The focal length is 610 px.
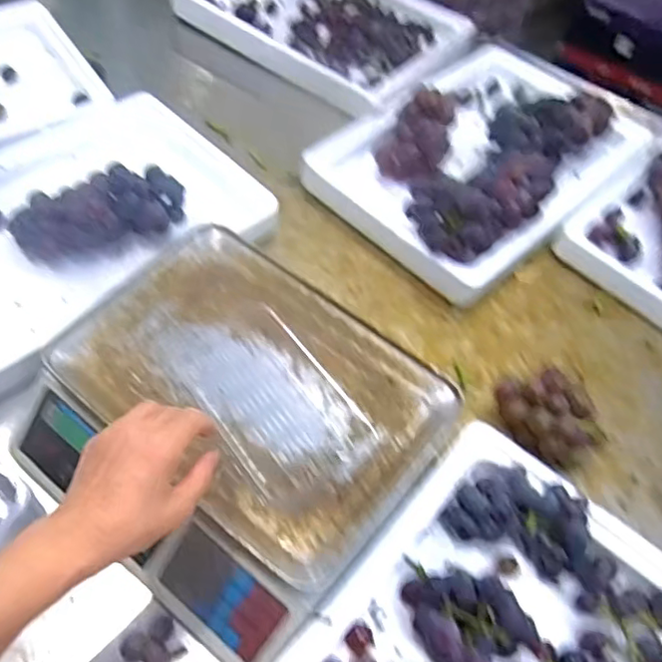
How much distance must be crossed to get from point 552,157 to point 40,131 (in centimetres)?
73.8

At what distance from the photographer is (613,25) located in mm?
2027

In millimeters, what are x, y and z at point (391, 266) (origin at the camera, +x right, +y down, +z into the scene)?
(77, -84, 829)

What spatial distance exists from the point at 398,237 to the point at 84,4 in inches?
36.28

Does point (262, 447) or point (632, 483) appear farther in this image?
point (632, 483)

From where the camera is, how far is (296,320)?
0.607m

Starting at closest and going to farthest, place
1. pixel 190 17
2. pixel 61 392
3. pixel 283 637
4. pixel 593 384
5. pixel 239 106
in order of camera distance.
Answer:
1. pixel 283 637
2. pixel 61 392
3. pixel 593 384
4. pixel 239 106
5. pixel 190 17

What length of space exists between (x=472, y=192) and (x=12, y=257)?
572mm

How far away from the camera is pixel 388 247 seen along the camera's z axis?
0.829m

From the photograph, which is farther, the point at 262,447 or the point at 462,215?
the point at 462,215

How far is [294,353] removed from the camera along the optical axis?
586mm

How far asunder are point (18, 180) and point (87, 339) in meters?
0.380

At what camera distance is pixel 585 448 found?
676 millimetres

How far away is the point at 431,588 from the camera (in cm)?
52.2

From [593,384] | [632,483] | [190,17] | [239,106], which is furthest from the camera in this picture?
[190,17]

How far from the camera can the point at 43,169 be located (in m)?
0.818

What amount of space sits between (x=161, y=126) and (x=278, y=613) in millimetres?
676

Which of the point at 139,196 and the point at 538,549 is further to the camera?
the point at 139,196

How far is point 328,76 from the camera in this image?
1.033m

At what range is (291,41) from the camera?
3.569ft

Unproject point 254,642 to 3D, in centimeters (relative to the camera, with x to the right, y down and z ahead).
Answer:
(-6.4, 26.0, 48.6)

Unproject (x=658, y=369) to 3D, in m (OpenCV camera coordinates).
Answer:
(0.402, 0.050, 0.801)
